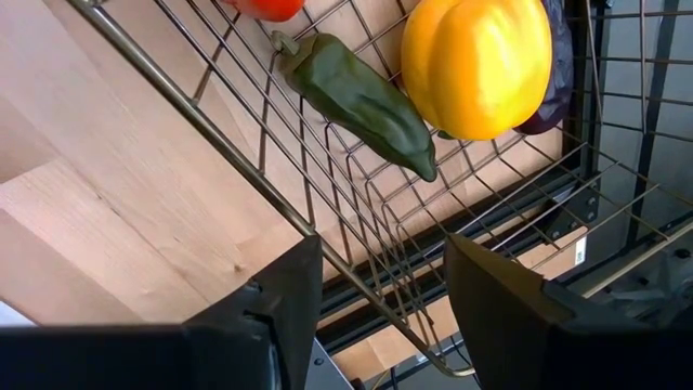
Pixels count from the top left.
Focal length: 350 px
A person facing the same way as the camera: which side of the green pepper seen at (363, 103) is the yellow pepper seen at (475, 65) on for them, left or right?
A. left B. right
B
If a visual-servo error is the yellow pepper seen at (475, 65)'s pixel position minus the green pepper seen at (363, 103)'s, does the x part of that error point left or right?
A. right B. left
A
